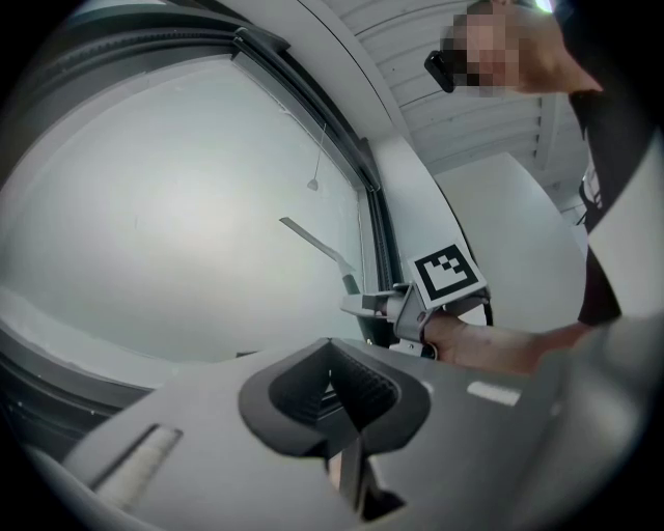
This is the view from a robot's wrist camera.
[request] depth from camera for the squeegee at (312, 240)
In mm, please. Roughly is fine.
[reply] approximately 341 millimeters
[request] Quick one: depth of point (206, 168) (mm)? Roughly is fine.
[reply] approximately 172 millimeters
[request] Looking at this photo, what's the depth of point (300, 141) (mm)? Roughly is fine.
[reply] approximately 413 millimeters
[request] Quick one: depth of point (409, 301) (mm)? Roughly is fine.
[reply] approximately 151 millimeters
